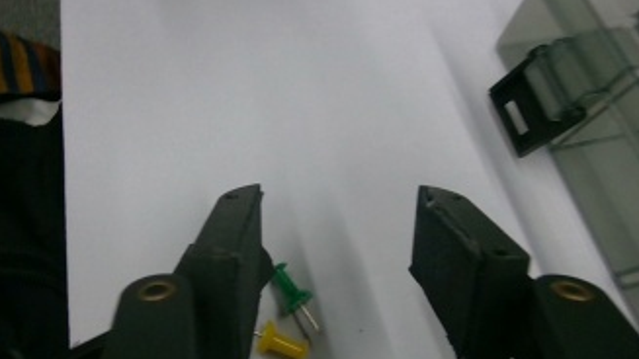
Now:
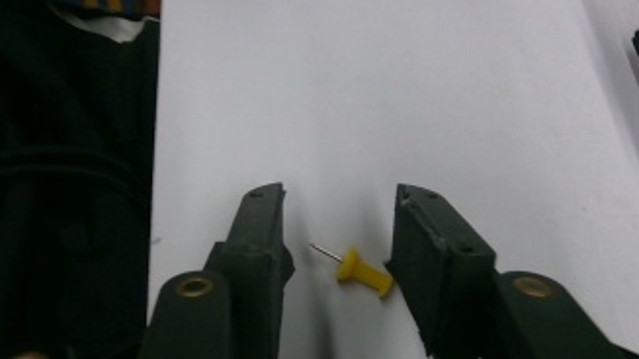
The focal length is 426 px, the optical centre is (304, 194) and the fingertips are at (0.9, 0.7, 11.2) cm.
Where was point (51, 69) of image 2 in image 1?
out of view
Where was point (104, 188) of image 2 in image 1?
[28, 284]
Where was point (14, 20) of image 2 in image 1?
out of view
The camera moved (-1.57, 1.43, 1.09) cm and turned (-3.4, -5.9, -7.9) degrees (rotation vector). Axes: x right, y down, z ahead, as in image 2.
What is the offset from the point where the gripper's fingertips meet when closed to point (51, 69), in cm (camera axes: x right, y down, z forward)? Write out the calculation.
Match in image 1: out of view, so can't triangulate
Estimated depth ≈ 19.3 cm
Right of the camera = (x − centre x) × depth ÷ focal length = (51 − 304) × 19.3 ÷ 426 = -11.5 cm
Down from the camera = (y − centre y) × depth ÷ focal length = (69 − 194) × 19.3 ÷ 426 = -5.7 cm
Offset = (right, down, depth) − fingertips = (-11.5, -5.7, 19.3) − (0.9, 0.7, 11.2) = (-12.4, -6.4, 8.1) cm
Would the fingertips close on that exact spot? no
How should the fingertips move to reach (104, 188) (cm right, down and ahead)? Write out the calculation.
Match in image 1: (28, 284)
Lens distortion: small
With the camera's turn undone = (28, 284) rotated by (3.4, 5.9, 7.9) degrees = (81, 220)
Disparity in y = 220 − 188 = 32 px
Pixels from centre = 220 − 194 = 26 px
Depth = (focal length × move down − pixels from centre × move ahead) ÷ disparity = (426 × 1.43 − 26 × 1.09) ÷ 32 = (609.18 − 28.34) ÷ 32 = 580.84 ÷ 32 = 18.2 cm
Right of the camera = (x − centre x) × depth ÷ focal length = (104 − 304) × 18.2 ÷ 426 = -8.5 cm
Down from the camera = (y − centre y) × depth ÷ focal length = (188 − 194) × 18.2 ÷ 426 = -0.3 cm
Offset = (right, down, depth) − fingertips = (-8.5, -0.3, 18.2) − (0.9, 0.7, 11.2) = (-9.4, -1.0, 7.0) cm
Would the fingertips close on that exact spot? no
